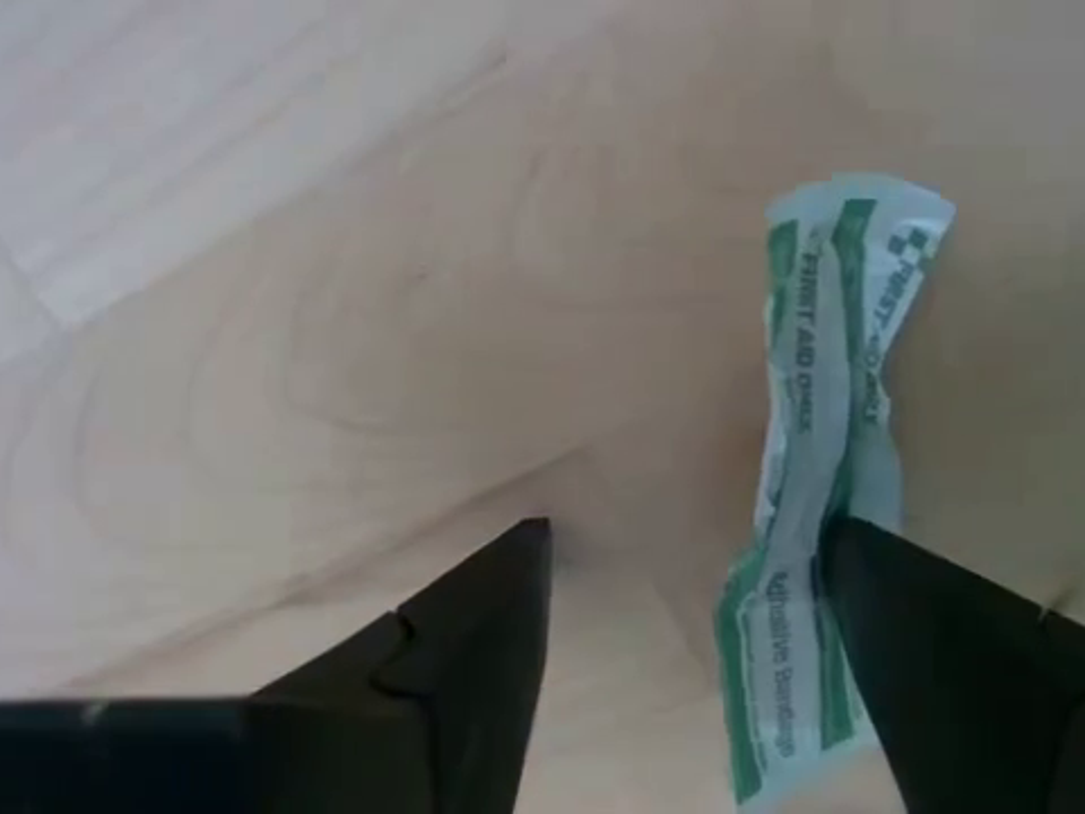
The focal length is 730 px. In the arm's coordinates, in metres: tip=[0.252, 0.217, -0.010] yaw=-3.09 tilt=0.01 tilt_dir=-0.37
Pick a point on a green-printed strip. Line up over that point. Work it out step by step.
Green-printed strip: pixel (812, 487)
Where the gripper would land: (688, 542)
Offset right in the image ≈ 0.015 m
Offset up in the image ≈ 0.014 m
Image right, in the arm's axes = (cos(yaw), sin(yaw)) = (cos(-3.09), sin(-3.09)) = (-0.999, -0.052)
Image up, in the arm's axes = (-sin(yaw), cos(yaw)) = (0.052, -0.999)
Move = offset right * image right + offset up * image up = 0.015 * (-0.999, -0.052) + 0.014 * (0.052, -0.999) = (-0.014, -0.015) m
Target = tip + move = (0.252, 0.217) + (-0.014, -0.015) = (0.238, 0.202) m
Distance to move = sqrt((-0.014)^2 + (-0.015)^2) = 0.021 m
Lined up already (within 0.02 m)? 0.021 >= 0.02, so no
